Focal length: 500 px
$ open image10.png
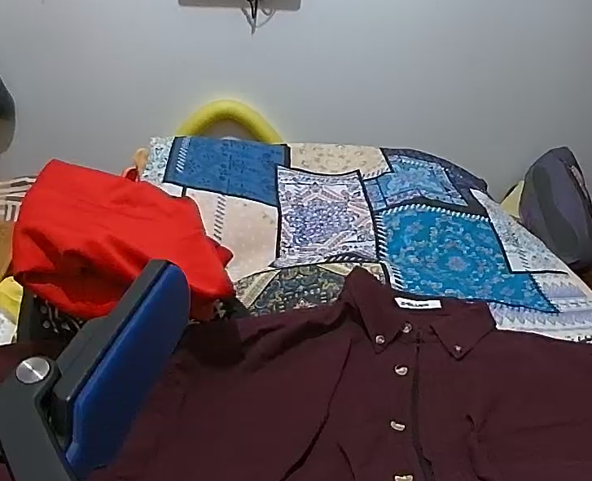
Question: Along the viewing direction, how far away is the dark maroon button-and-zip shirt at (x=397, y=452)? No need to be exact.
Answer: 0.4 m.

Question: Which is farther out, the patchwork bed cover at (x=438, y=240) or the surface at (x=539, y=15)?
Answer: The surface at (x=539, y=15).

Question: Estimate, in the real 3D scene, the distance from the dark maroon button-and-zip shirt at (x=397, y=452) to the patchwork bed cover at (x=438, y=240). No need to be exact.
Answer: 0.5 m.

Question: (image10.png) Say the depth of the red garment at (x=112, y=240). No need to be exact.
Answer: 0.4 m.

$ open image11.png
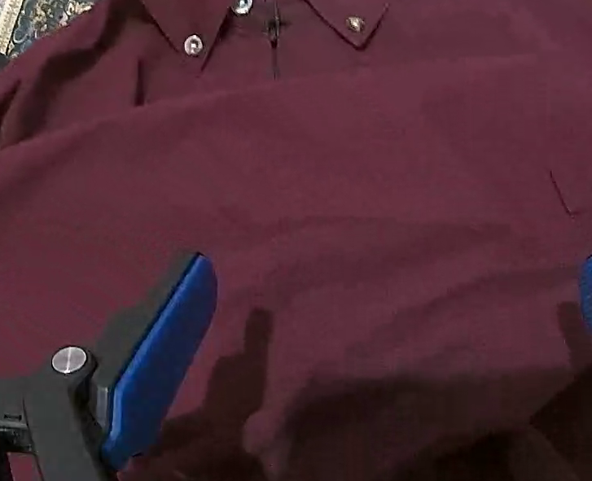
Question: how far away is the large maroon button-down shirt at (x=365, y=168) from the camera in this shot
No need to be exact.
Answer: 0.2 m.

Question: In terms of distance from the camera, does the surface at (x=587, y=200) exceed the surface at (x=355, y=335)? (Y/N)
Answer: Y.

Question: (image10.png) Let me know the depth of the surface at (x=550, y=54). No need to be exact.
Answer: 1.5 m.

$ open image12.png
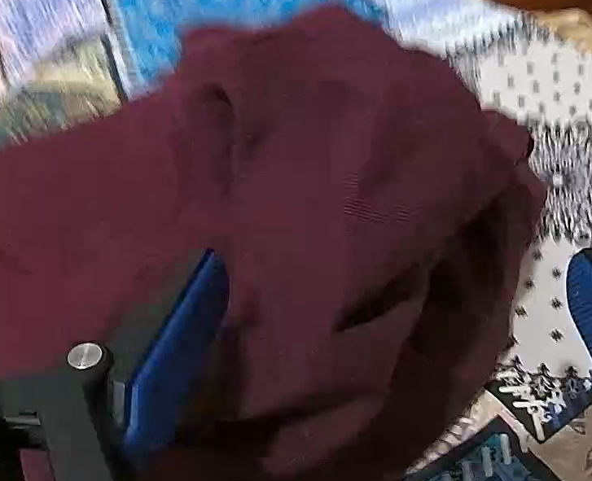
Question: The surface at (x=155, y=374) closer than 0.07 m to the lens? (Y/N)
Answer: N.

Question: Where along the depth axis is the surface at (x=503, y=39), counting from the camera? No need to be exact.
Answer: 0.4 m.

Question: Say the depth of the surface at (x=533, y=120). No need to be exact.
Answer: 0.3 m.

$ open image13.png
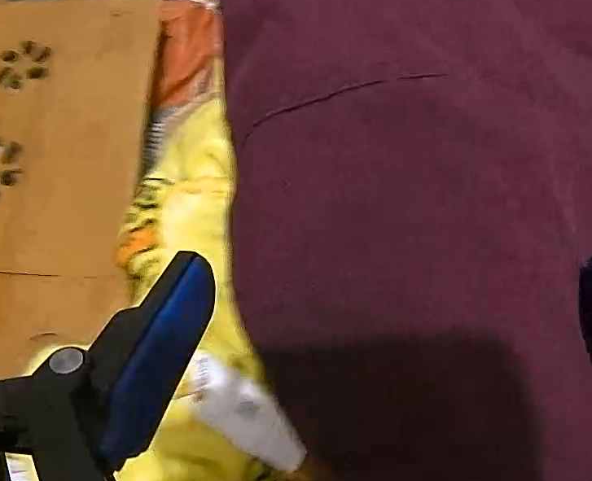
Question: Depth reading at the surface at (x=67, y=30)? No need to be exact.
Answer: 0.5 m.

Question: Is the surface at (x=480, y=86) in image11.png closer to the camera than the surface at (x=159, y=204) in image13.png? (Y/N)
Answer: Y.

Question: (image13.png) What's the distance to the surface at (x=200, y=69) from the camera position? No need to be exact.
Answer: 0.6 m.

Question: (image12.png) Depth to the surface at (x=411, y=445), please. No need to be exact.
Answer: 0.2 m.

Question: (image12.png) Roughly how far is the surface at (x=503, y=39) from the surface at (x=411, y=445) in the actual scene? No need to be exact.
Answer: 0.3 m.

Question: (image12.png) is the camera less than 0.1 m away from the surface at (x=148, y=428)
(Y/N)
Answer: Y.

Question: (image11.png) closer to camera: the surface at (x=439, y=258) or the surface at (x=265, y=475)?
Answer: The surface at (x=265, y=475).

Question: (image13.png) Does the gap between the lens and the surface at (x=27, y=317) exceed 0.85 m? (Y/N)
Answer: N.

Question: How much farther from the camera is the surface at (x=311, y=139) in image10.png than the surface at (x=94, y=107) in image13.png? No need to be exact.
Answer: 1.2 m.

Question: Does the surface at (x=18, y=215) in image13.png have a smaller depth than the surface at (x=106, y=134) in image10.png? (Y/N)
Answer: Y.

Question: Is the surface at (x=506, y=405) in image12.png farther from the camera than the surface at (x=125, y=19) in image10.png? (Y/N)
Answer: N.

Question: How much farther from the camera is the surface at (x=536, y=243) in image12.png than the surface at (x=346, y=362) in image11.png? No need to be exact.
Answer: 0.1 m.

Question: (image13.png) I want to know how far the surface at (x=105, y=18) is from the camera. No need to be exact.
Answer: 0.5 m.

